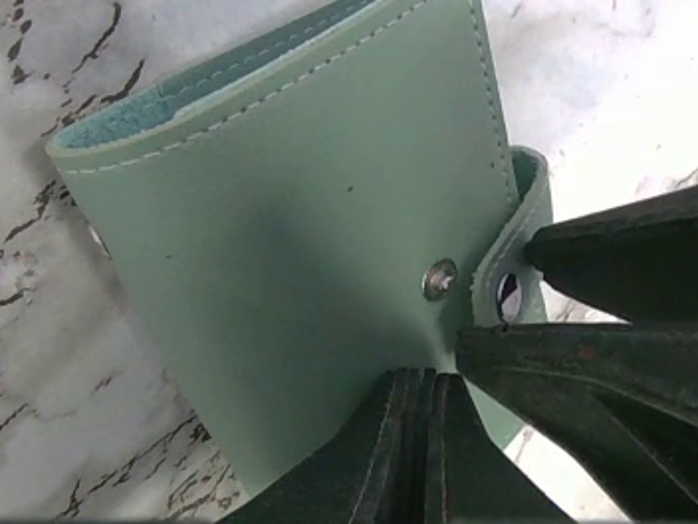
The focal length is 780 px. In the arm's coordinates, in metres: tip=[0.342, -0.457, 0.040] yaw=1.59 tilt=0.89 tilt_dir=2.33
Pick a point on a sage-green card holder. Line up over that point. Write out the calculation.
Sage-green card holder: pixel (316, 203)
Where the gripper would land: (354, 356)
Gap right in the picture: about -0.022 m
Gap up in the picture: about 0.039 m
Picture right, in the arm's axes = (cos(yaw), sin(yaw)) = (cos(1.59), sin(1.59)) = (-0.019, 1.000)
Picture up, in the arm's axes = (-sin(yaw), cos(yaw)) = (-1.000, -0.019)
Move = gap right * picture right + gap up * picture up = -0.022 * (-0.019, 1.000) + 0.039 * (-1.000, -0.019) = (-0.039, -0.023) m
Goal = tip + move = (0.342, -0.457) + (-0.039, -0.023) = (0.303, -0.480) m
Length of the move = sqrt((-0.039)^2 + (-0.023)^2) = 0.045 m
Lined up already (within 0.02 m)? 0.045 >= 0.02, so no
